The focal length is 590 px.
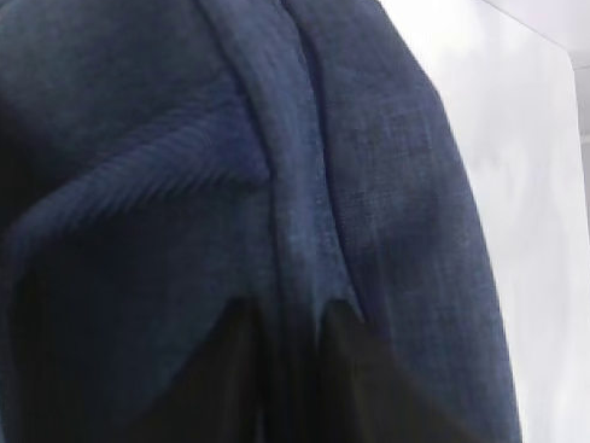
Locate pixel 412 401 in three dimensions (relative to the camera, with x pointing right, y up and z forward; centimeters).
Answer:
(1.6, -2.4, 8.3)

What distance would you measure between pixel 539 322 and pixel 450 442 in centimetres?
63.6

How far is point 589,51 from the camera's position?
77.8 cm

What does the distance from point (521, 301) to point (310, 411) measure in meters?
0.57

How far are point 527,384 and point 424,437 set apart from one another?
60.3 centimetres

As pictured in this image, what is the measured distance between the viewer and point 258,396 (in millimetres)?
108

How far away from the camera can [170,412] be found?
0.262 feet

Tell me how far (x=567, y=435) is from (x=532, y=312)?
0.15 m

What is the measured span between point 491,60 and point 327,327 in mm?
594

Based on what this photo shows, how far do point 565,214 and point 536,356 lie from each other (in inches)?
7.81

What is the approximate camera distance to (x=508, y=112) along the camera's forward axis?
2.131 feet

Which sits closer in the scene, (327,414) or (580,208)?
(327,414)

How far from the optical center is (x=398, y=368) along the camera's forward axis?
3.63 inches

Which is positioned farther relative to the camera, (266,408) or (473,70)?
(473,70)

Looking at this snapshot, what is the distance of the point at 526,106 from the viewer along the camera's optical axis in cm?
68.8

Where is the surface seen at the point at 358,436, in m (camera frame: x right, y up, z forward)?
(0.008, -0.026, 0.076)

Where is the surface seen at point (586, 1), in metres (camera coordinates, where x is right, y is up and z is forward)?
(0.311, 0.235, 0.636)

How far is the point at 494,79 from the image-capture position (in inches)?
24.89

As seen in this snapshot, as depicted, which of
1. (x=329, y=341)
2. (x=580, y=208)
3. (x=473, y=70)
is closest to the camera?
(x=329, y=341)

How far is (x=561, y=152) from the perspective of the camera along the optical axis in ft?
2.48

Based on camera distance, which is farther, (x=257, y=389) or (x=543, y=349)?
(x=543, y=349)

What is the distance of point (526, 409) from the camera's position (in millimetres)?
612

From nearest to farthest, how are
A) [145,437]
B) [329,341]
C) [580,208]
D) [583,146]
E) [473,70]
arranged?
1. [145,437]
2. [329,341]
3. [473,70]
4. [580,208]
5. [583,146]
